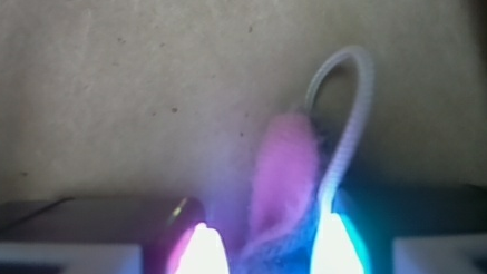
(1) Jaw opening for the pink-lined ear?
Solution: 0.012 m
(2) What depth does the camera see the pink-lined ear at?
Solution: 0.069 m
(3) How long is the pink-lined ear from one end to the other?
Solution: 0.023 m
